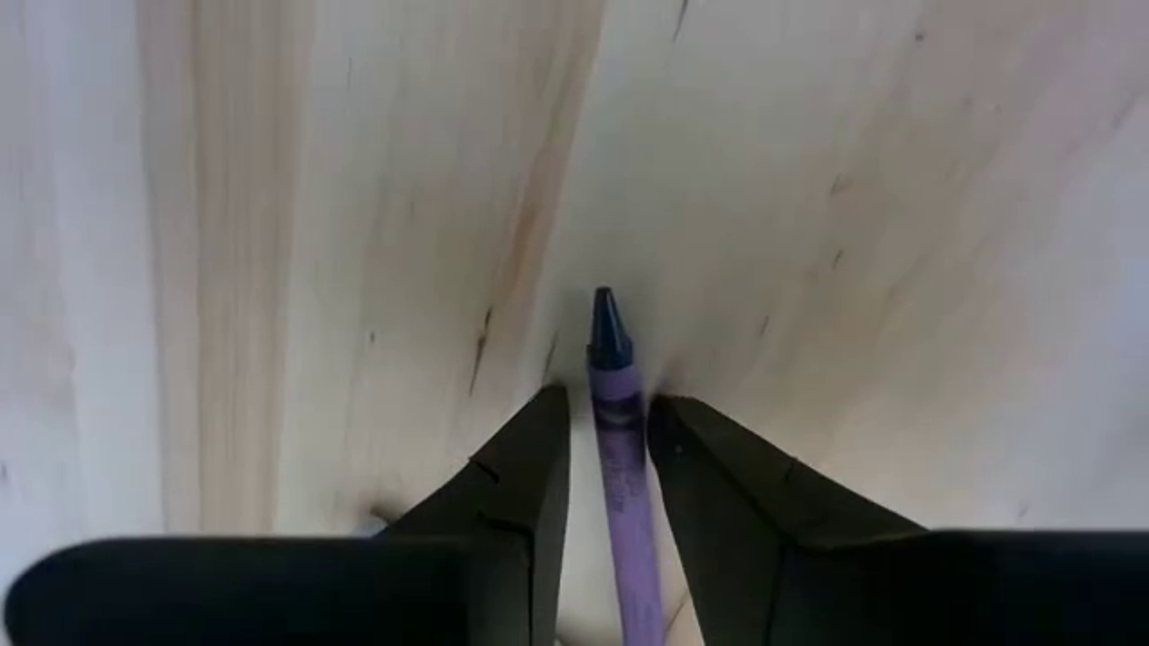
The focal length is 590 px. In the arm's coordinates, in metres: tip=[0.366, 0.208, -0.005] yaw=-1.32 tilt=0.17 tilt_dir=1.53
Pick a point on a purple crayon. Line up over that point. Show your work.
Purple crayon: at (620, 451)
Going straight down, the gripper lands at: (627, 417)
Offset right in the picture ≈ 0.000 m
Offset up in the picture ≈ -0.002 m
Picture right, in the arm's axes = (cos(yaw), sin(yaw)) = (cos(-1.32), sin(-1.32)) = (0.248, -0.969)
Picture up, in the arm's axes = (-sin(yaw), cos(yaw)) = (0.969, 0.248)
Move = offset right × picture right + offset up × picture up = 0.000 × (0.248, -0.969) + (-0.002) × (0.969, 0.248) = (-0.002, 0.000) m
Target = tip + move = (0.366, 0.208) + (-0.002, 0.000) = (0.364, 0.208) m
Distance to move = √((-0.002)² + 0.000²) = 0.002 m
Lined up already (within 0.02 m)? 0.002 < 0.02, so yes
